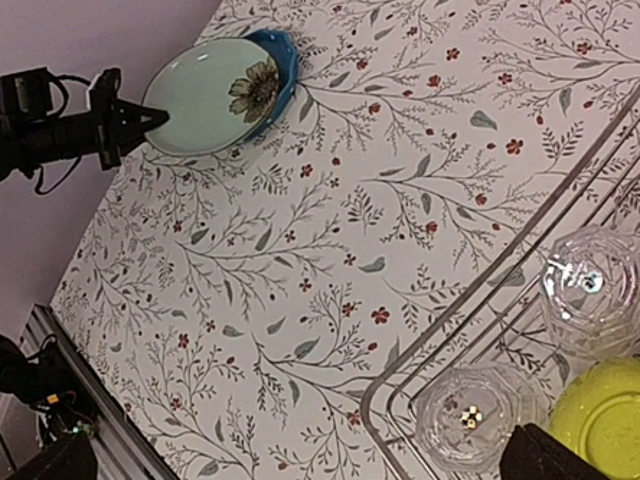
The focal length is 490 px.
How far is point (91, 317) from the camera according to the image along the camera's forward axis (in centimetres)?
68.8

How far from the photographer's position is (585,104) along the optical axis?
40.1 cm

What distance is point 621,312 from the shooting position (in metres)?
0.24

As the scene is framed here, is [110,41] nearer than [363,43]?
No

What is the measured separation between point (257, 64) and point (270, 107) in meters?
0.08

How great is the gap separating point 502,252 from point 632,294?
0.547ft

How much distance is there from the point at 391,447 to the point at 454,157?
0.27 meters

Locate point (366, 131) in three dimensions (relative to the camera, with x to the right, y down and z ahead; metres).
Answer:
(0.052, -0.118, 0.529)

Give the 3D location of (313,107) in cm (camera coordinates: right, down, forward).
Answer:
(-0.7, -16.2, 58.6)

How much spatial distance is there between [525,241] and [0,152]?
56.9 cm

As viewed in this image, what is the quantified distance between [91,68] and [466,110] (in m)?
0.62

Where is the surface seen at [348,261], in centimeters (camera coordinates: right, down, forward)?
(2.8, 2.1, 48.6)

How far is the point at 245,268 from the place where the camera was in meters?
0.55

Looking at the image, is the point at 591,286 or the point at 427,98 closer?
the point at 591,286

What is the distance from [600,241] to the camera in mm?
256

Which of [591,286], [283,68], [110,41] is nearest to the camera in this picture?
[591,286]

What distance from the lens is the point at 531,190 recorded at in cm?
40.7

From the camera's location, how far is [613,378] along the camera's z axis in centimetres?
26.6

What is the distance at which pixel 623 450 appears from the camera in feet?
0.79

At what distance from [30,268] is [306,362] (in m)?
0.58

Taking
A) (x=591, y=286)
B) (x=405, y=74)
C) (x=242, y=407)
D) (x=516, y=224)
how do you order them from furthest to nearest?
(x=405, y=74), (x=242, y=407), (x=516, y=224), (x=591, y=286)

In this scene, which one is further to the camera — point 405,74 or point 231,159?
point 231,159

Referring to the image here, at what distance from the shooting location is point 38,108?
525mm
